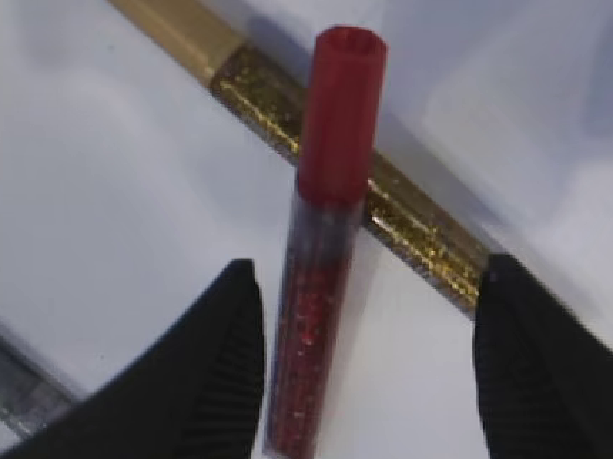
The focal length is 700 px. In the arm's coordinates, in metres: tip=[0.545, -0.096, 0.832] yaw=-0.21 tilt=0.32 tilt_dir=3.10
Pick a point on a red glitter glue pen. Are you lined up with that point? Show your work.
Red glitter glue pen: pixel (321, 241)
Going straight down, the gripper lands at: (404, 188)
Error right in the picture ≈ -0.014 m
Error up in the picture ≈ -0.006 m
Picture right, in the arm's axes = (cos(yaw), sin(yaw)) = (cos(-0.21), sin(-0.21)) = (0.978, -0.208)
Picture up, in the arm's axes = (-sin(yaw), cos(yaw)) = (0.208, 0.978)
Move = error right × picture right + error up × picture up = -0.014 × (0.978, -0.208) + (-0.006) × (0.208, 0.978) = (-0.015, -0.003) m
New position = tip + move = (0.545, -0.096) + (-0.015, -0.003) = (0.530, -0.099) m
Distance to move = √((-0.015)² + (-0.003)²) = 0.015 m
Lined up (within 0.02 m)? 0.015 < 0.02, so yes
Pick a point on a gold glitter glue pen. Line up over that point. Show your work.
Gold glitter glue pen: pixel (284, 106)
Going straight down, the gripper lands at: (404, 188)
Error right in the picture ≈ -0.026 m
Error up in the picture ≈ 0.016 m
Picture right, in the arm's axes = (cos(yaw), sin(yaw)) = (cos(-0.21), sin(-0.21)) = (0.978, -0.208)
Picture up, in the arm's axes = (-sin(yaw), cos(yaw)) = (0.208, 0.978)
Move = error right × picture right + error up × picture up = -0.026 × (0.978, -0.208) + 0.016 × (0.208, 0.978) = (-0.022, 0.021) m
New position = tip + move = (0.545, -0.096) + (-0.022, 0.021) = (0.523, -0.075) m
Distance to move = √((-0.022)² + 0.021²) = 0.030 m
Lined up before moving (within 0.02 m)? 0.030 ≥ 0.02, so no
